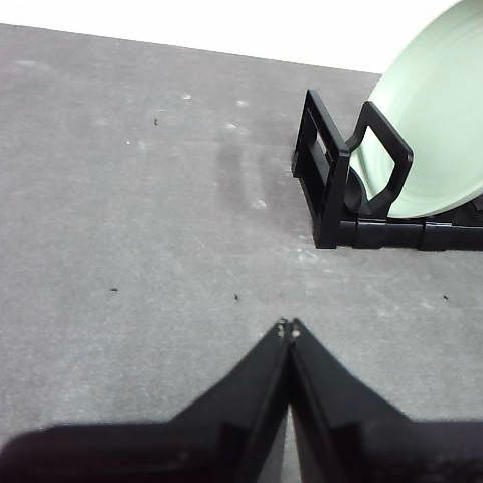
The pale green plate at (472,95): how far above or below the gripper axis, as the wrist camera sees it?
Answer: A correction of 54 millimeters up.
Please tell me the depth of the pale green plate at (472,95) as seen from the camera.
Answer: It's roughly 362 millimeters from the lens.
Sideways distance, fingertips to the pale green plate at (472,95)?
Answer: It's 145 millimeters to the right.
